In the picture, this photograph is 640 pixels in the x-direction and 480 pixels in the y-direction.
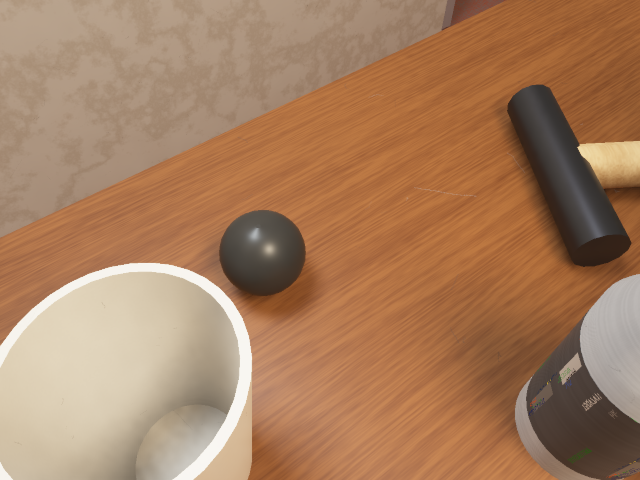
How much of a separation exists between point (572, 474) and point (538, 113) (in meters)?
0.19

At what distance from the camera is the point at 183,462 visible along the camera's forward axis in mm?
198

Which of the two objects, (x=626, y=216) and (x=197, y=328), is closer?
(x=197, y=328)

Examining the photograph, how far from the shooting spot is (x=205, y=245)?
26.4 centimetres

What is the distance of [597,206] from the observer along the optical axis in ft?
0.80

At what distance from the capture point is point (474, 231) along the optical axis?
0.27 meters

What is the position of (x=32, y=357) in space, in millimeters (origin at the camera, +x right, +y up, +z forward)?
(-80, -33, 142)

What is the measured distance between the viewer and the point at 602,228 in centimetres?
23.6

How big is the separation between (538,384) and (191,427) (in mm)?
135

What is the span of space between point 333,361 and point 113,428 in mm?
92

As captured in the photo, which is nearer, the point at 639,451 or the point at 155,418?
the point at 639,451

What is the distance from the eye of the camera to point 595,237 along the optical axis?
0.23m

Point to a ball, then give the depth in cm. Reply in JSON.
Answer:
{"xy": [262, 252], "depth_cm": 21.7}

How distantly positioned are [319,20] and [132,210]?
475 millimetres

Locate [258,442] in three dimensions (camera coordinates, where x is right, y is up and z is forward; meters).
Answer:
(-0.025, -0.082, 0.206)

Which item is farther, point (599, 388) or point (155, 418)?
point (155, 418)

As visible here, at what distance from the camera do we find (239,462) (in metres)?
0.15

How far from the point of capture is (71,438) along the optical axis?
15.8 centimetres
